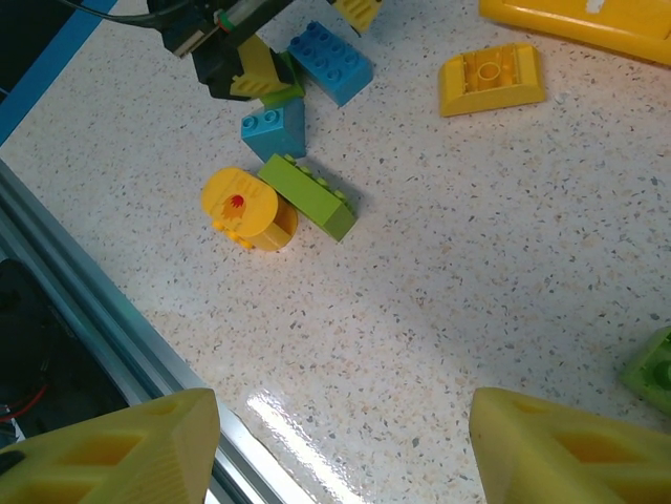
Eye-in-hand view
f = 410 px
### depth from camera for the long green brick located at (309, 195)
9.9 in

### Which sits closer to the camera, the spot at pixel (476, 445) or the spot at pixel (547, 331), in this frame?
the spot at pixel (476, 445)

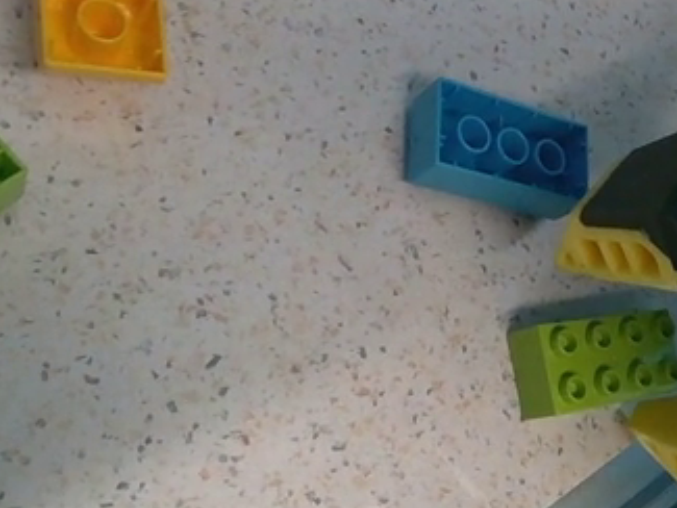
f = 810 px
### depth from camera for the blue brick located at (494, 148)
11.0 in

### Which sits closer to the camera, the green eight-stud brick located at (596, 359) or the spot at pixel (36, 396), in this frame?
the spot at pixel (36, 396)

